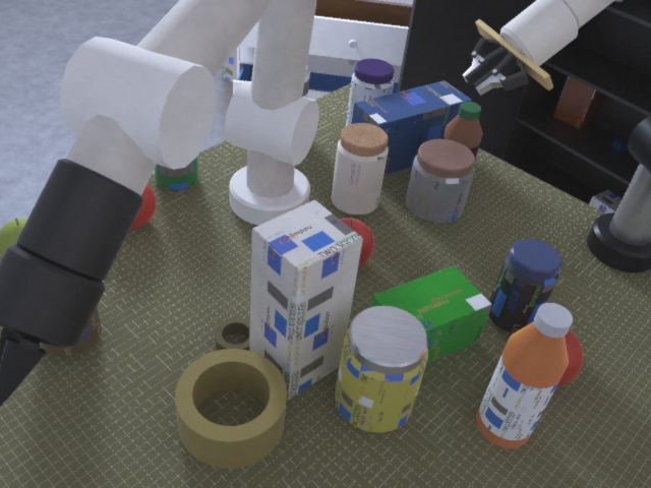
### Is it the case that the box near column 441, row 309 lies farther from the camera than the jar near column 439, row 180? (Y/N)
N

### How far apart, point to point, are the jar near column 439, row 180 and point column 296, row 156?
About 19.9 centimeters, straight-line.

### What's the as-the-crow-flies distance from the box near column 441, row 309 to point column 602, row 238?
They're about 30.9 centimeters apart.

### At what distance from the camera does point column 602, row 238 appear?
Estimated at 90.2 centimeters.

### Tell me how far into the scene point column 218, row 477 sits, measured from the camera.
It's roughly 62.9 centimeters from the lens.

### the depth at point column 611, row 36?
Approximately 200.4 centimeters.

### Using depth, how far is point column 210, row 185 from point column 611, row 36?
Around 155.4 centimeters.

